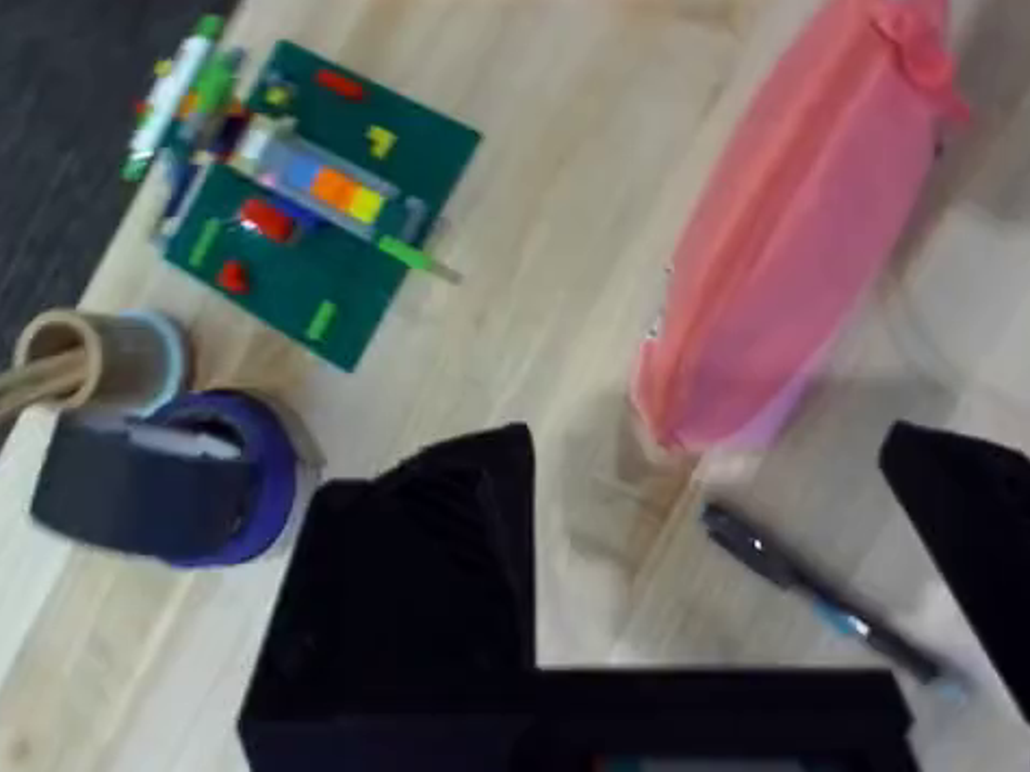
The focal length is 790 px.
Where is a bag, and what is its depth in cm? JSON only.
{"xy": [812, 189], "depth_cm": 32.9}
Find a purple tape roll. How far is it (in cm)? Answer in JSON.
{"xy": [220, 413], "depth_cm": 43.5}
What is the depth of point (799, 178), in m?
0.329
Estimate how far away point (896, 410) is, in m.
0.388
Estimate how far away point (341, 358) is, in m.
0.472
